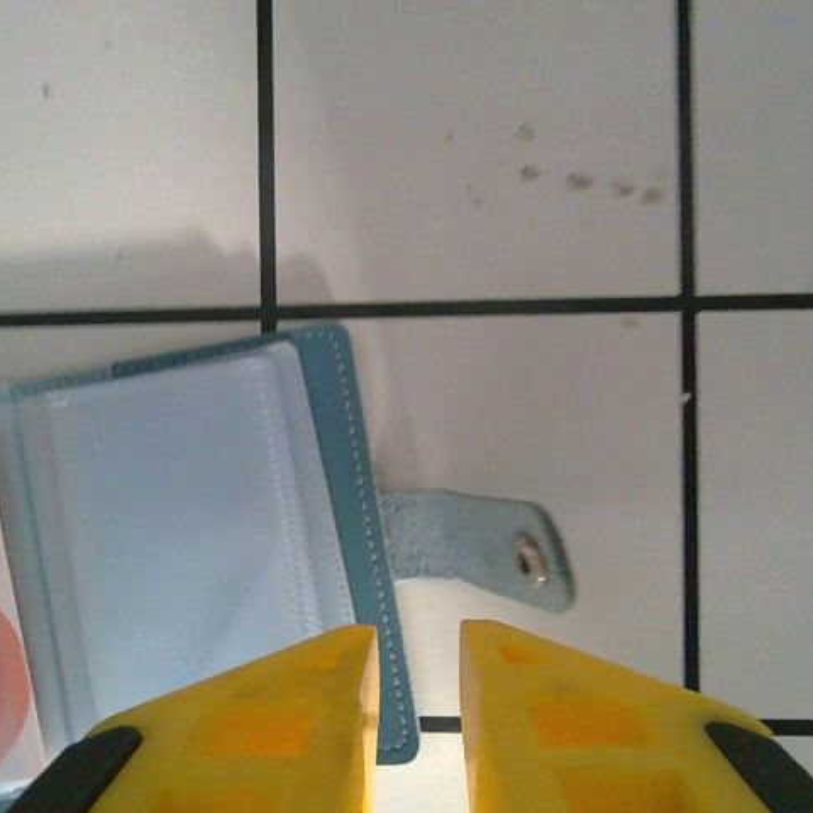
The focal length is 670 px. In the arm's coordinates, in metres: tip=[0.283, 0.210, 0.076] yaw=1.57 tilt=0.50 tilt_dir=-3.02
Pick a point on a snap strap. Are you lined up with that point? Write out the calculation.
Snap strap: pixel (478, 541)
Where the gripper would land: (433, 570)
Error right in the picture ≈ 0.010 m
Error up in the picture ≈ 0.007 m
Picture right, in the arm's axes = (cos(yaw), sin(yaw)) = (cos(1.57), sin(1.57)) = (0.001, 1.000)
Picture up, in the arm's axes = (-sin(yaw), cos(yaw)) = (-1.000, 0.001)
Move = error right · picture right + error up · picture up = 0.010 · (0.001, 1.000) + 0.007 · (-1.000, 0.001) = (-0.007, 0.010) m
New position = tip + move = (0.283, 0.210) + (-0.007, 0.010) = (0.276, 0.220) m
Length of the move = √((-0.007)² + 0.010²) = 0.012 m
Lined up (within 0.02 m)? 0.012 < 0.02, so yes
